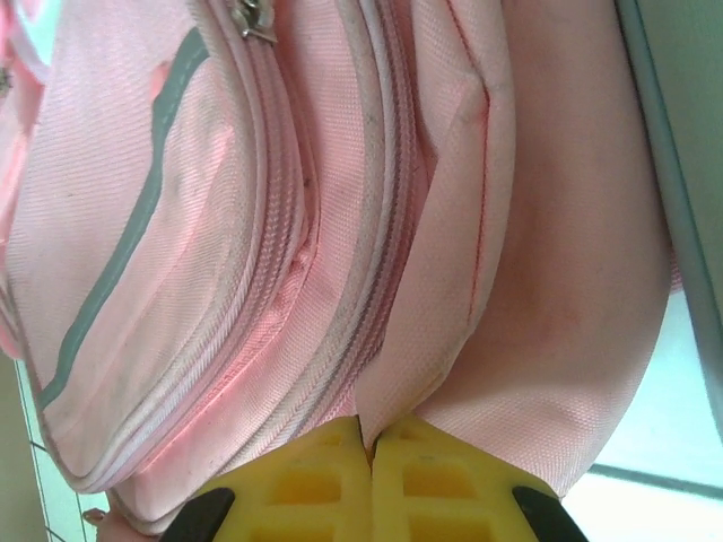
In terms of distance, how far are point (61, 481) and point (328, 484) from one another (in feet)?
1.666

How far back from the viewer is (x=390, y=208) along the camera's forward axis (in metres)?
0.112

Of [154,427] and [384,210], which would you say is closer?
[384,210]

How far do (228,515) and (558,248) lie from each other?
0.094 m

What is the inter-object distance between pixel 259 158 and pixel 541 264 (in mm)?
86

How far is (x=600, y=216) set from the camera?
0.109m

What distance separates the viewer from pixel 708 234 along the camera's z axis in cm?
11.1

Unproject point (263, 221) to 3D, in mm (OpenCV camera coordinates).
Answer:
(-30, -16, 136)

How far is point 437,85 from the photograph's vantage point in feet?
0.329

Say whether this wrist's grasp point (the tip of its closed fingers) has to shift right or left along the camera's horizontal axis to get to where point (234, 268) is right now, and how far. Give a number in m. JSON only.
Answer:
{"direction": "left", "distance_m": 0.041}

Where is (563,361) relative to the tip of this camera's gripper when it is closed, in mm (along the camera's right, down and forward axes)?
(48, -13, 17)

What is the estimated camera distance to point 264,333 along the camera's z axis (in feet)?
0.488

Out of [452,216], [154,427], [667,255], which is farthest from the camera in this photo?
[154,427]

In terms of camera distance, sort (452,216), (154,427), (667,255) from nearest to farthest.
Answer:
(452,216) < (667,255) < (154,427)

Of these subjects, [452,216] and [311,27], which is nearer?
[452,216]

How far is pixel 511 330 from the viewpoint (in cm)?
11.5

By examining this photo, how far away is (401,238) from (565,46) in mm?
62

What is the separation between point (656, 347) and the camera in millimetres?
126

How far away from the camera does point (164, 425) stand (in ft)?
0.575

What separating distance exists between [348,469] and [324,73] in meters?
0.107

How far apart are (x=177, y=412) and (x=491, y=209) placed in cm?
13.9

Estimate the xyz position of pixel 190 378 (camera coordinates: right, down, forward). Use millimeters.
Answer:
(-60, 36, 156)

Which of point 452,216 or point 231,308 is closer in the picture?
point 452,216

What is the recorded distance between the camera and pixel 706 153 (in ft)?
0.359

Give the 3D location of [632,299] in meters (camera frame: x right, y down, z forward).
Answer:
(0.067, 0.006, 0.109)

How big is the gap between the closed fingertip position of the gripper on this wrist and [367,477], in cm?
2.6

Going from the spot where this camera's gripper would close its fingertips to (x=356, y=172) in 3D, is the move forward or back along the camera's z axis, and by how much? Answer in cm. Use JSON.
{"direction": "forward", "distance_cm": 2.9}
